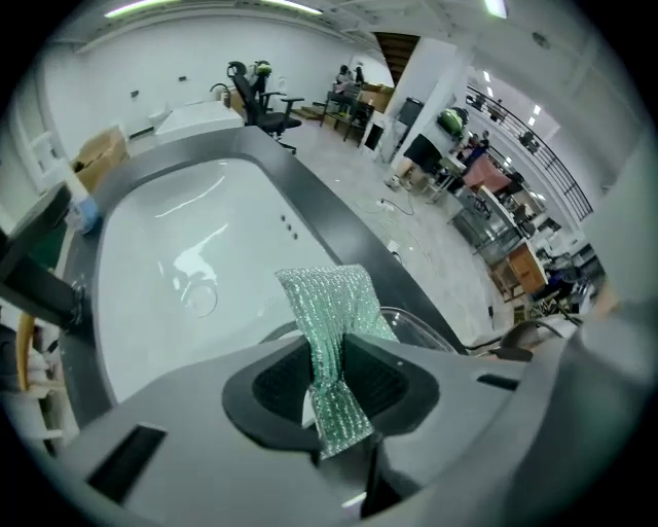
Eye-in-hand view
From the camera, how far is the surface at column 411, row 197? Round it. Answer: approx. 226 cm
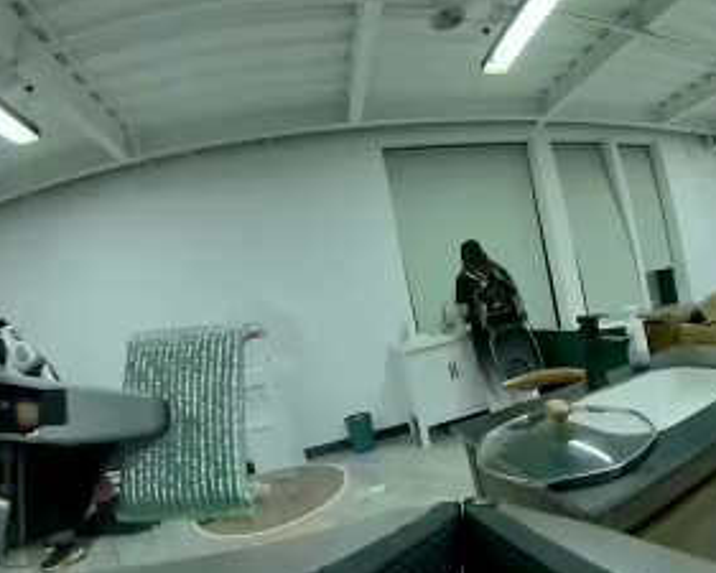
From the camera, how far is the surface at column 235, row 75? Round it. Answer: approx. 270 cm
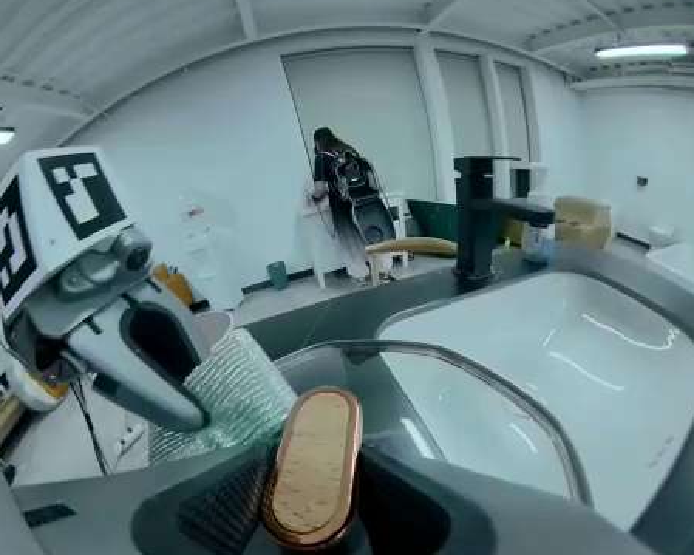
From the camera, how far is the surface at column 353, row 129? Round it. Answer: approx. 261 cm
